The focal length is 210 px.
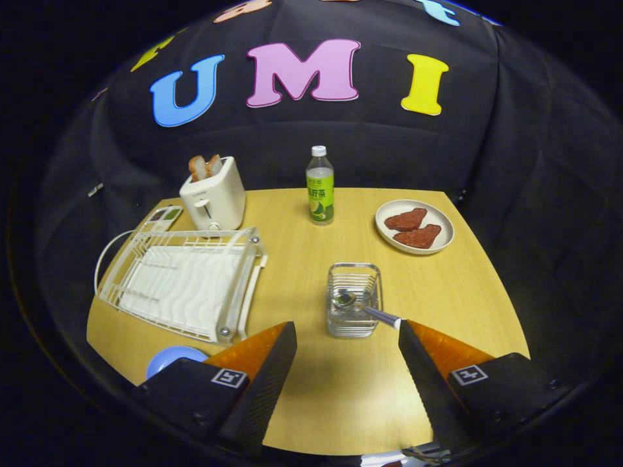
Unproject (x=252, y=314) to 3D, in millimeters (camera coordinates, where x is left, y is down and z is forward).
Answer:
(113, 163, 349)

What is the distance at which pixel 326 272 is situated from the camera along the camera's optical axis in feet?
1.354

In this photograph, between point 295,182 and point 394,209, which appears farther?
point 295,182

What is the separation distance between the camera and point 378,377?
23.2cm

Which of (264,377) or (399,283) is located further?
(399,283)

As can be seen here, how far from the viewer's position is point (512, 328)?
23.2 centimetres

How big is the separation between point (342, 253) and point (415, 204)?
0.919ft

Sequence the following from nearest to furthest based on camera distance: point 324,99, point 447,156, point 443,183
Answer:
1. point 324,99
2. point 447,156
3. point 443,183

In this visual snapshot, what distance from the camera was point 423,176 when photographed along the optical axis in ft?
2.353

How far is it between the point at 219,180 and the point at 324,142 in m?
0.378

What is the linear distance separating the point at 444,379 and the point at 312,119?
0.723 metres

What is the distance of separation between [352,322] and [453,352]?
20.1 centimetres

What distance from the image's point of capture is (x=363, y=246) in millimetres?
463

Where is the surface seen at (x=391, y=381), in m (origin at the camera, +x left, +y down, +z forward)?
(-0.105, 0.251, 0.222)

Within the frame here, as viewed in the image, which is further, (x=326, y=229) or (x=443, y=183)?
(x=443, y=183)

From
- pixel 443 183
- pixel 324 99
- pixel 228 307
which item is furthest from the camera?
pixel 443 183

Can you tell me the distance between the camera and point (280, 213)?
58.9cm

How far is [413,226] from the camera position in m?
0.472

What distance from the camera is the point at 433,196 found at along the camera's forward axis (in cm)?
60.9

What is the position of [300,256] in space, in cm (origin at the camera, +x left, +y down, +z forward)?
(2.5, 5.6, 45.5)

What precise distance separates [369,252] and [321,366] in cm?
28.5

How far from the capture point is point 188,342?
0.299 metres

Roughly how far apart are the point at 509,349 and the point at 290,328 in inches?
16.27
